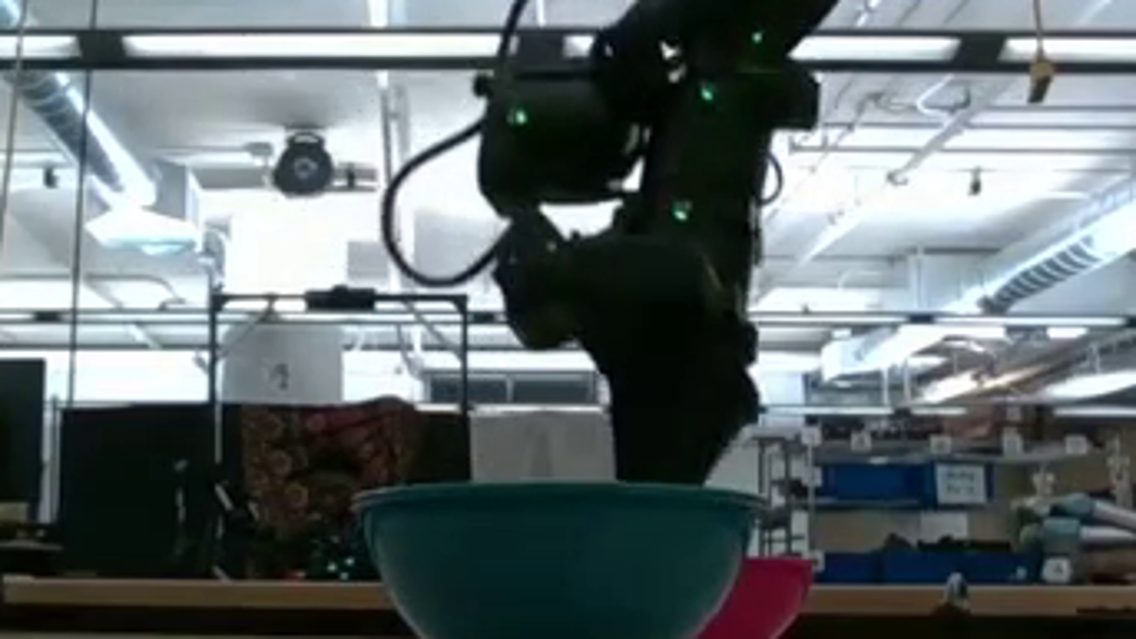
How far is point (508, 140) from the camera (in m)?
0.51
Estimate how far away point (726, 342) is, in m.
0.49
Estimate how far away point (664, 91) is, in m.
0.49
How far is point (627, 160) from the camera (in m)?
0.52
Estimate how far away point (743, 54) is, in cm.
50.0
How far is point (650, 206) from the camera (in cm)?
47.7
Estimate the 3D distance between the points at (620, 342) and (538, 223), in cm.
7.8
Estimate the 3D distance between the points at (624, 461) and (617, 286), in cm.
8.1
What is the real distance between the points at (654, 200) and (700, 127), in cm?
3.7
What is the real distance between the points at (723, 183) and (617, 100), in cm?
7.4
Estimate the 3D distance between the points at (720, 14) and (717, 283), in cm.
15.5
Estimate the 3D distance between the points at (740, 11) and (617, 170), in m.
0.08
